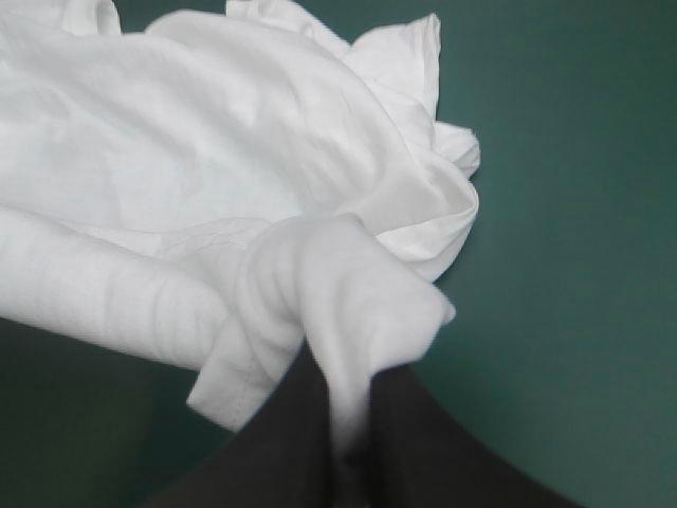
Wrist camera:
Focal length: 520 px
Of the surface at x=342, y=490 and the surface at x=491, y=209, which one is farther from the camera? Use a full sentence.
Ranking the surface at x=491, y=209 and the surface at x=342, y=490 by depth, the farther comes out as the surface at x=491, y=209.
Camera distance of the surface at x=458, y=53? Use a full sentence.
From where the picture was taken, the surface at x=458, y=53 is about 335 mm away.
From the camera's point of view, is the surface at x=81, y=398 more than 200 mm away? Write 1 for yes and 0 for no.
1
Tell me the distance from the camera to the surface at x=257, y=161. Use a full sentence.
The surface at x=257, y=161 sits 311 mm from the camera.
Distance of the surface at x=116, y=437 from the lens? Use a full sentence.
The image puts the surface at x=116, y=437 at a depth of 315 mm.
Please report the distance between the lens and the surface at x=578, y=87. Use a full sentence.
The surface at x=578, y=87 has a depth from the camera of 313 mm.
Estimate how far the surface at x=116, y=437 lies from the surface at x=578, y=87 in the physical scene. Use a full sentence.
The distance separating the surface at x=578, y=87 and the surface at x=116, y=437 is roughly 345 mm.
